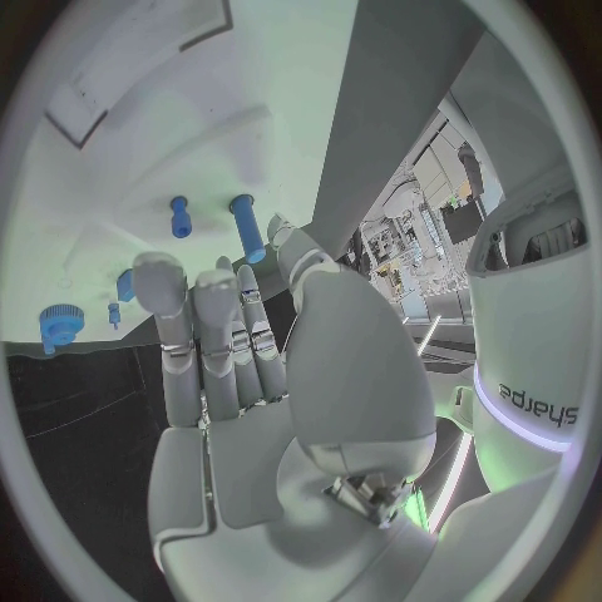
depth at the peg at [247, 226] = 4.7 in
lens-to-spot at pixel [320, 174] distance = 6.1 in
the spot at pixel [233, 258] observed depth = 8.5 in
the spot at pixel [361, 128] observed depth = 4.5 in
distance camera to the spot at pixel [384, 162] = 7.0 in
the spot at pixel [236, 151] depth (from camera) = 3.4 in
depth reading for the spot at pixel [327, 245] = 15.5 in
